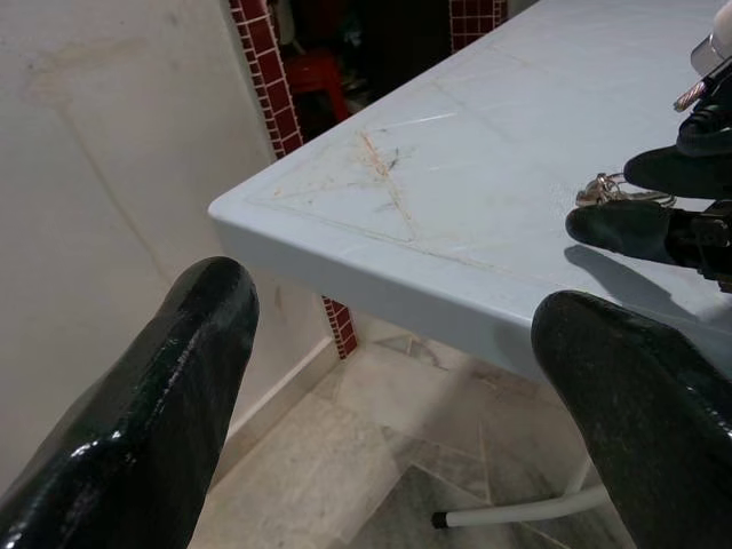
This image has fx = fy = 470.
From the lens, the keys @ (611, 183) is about 11.7 in away.
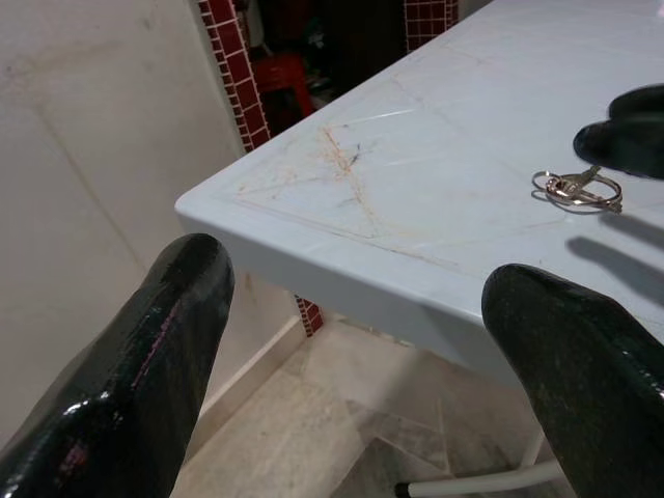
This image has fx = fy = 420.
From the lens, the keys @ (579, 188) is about 10.5 in away.
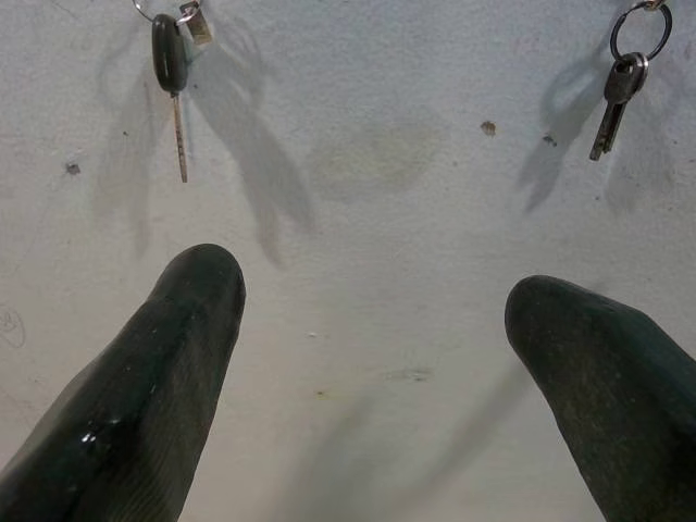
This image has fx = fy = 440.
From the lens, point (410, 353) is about 12.7 in away.
